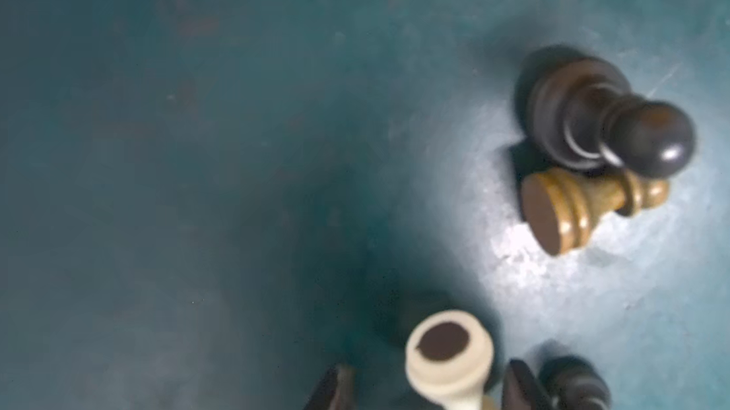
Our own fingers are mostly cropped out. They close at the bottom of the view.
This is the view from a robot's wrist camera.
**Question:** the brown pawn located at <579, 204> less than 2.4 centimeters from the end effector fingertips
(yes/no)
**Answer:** no

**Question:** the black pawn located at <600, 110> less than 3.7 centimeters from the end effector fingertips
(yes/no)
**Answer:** no

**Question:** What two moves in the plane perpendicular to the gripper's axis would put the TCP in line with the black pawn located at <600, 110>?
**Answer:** 2.9 centimeters right, 6.0 centimeters up

